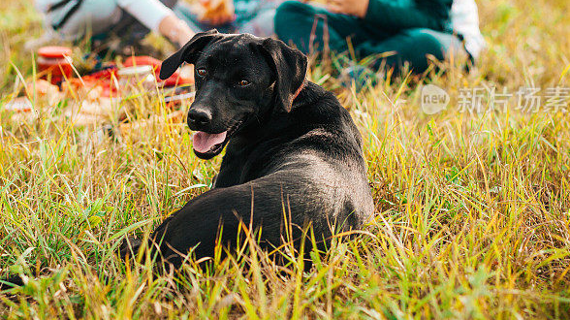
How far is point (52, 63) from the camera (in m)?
3.564
